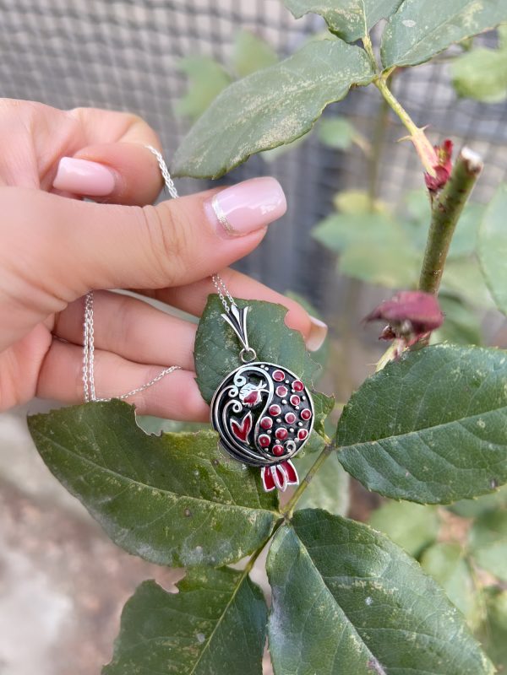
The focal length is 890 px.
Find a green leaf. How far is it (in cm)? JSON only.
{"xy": [155, 485], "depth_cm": 19.8}
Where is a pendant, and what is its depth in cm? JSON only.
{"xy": [262, 413], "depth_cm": 20.7}
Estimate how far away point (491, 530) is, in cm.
27.9
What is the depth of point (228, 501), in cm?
19.7
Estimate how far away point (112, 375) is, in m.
0.252
